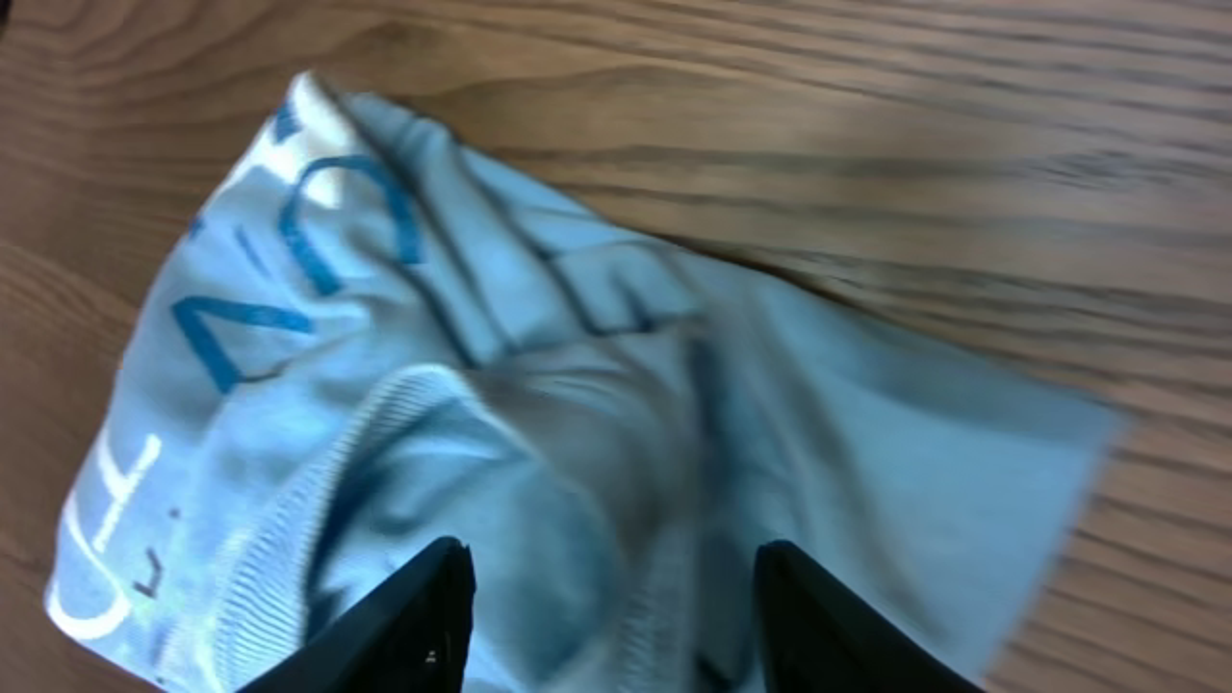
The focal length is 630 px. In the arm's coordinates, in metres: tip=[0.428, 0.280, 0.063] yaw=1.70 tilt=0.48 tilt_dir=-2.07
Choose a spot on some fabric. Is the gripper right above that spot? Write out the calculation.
Fabric: at (297, 410)
Going straight down, the gripper lands at: (672, 498)
Gap right in the image ≈ -0.070 m
Gap up in the image ≈ 0.016 m
Image right, in the arm's axes = (cos(yaw), sin(yaw)) = (cos(1.70), sin(1.70)) = (-0.129, 0.992)
Image up, in the arm's axes = (-sin(yaw), cos(yaw)) = (-0.992, -0.129)
Move = gap right × image right + gap up × image up = -0.070 × (-0.129, 0.992) + 0.016 × (-0.992, -0.129) = (-0.007, -0.072) m
Target = tip + move = (0.428, 0.280) + (-0.007, -0.072) = (0.421, 0.208) m
Distance to move = √((-0.007)² + (-0.072)²) = 0.072 m
Lined up (within 0.02 m)? 0.072 ≥ 0.02, so no
